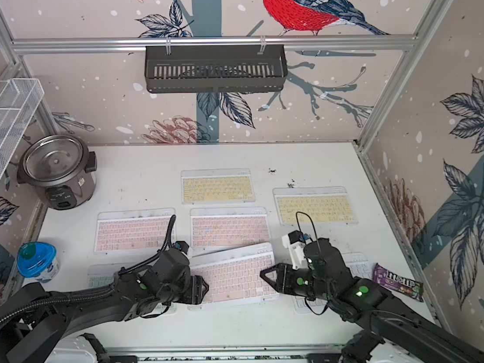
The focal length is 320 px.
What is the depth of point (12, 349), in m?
0.423
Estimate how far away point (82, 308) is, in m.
0.501
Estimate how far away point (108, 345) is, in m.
0.789
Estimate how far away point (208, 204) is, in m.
1.057
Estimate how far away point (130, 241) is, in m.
0.970
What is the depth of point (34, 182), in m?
0.921
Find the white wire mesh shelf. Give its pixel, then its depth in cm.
(14, 101), 92.6 cm
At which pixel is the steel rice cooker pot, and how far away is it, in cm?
(65, 175), 91.8 cm
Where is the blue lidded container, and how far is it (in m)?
(35, 259), 0.839 m
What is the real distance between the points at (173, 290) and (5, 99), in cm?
69.8
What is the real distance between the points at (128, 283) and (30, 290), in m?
0.204
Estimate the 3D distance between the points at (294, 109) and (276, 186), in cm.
29.8
